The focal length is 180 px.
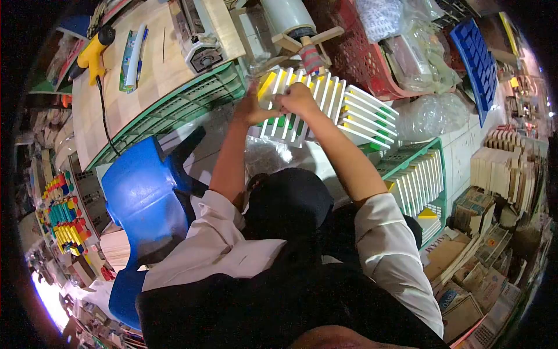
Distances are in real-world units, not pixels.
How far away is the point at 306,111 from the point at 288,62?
0.407 metres

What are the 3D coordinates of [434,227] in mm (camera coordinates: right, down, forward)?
(710, 246, 613)

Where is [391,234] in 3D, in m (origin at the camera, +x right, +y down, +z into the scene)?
(0.153, 0.085, 0.220)

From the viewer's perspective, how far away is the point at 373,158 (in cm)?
71.3

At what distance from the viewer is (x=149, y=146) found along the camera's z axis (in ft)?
1.079

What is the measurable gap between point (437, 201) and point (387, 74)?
62.6 centimetres

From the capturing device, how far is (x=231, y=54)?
0.286 meters

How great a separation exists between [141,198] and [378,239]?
1.682 feet

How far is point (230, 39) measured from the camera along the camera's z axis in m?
0.276

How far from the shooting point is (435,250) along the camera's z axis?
29.99 inches

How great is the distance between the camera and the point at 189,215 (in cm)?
40.5

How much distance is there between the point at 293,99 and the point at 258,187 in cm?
18.9

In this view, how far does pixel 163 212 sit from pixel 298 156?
1.627 ft

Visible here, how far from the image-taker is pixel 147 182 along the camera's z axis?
337 mm

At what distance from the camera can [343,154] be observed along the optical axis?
11.59 inches

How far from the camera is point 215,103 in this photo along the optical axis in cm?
54.5

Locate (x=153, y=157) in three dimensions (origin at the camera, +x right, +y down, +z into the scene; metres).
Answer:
(-0.312, -0.045, 0.332)
